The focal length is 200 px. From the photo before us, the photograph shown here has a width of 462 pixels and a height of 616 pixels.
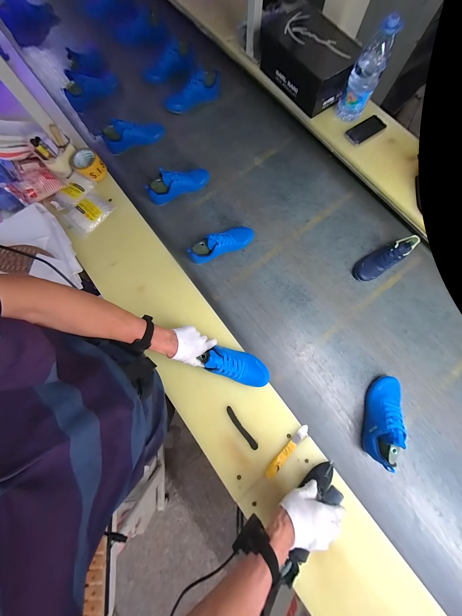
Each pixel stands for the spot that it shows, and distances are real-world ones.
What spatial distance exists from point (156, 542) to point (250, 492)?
1.164m

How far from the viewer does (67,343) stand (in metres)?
0.312

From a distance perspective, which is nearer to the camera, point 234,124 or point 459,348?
point 459,348

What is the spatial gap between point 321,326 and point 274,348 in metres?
0.184

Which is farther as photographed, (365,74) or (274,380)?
(365,74)

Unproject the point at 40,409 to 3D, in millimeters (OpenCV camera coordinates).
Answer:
(-193, 103, 207)

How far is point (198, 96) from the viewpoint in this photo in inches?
35.55

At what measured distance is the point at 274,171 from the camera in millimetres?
866

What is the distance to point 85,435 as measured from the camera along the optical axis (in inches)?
9.12

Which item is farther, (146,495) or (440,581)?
(146,495)

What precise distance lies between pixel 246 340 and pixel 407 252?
0.629 meters

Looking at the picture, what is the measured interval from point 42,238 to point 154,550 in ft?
5.580

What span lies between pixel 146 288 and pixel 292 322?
51.4cm

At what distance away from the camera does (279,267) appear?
76.1 centimetres

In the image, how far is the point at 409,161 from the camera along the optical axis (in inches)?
32.89

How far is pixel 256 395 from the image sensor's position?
2.061 feet

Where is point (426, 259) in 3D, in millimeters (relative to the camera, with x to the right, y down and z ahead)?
(723, -178, 758)

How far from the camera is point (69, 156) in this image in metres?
0.724

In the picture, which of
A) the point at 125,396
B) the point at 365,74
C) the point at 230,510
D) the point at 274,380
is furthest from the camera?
the point at 230,510

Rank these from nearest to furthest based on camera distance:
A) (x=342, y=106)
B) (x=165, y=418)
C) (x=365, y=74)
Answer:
(x=165, y=418)
(x=365, y=74)
(x=342, y=106)

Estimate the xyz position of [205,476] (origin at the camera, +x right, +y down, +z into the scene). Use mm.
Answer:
(-149, 1003, 1220)

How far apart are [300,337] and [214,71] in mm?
1139

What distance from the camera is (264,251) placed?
77.4 cm
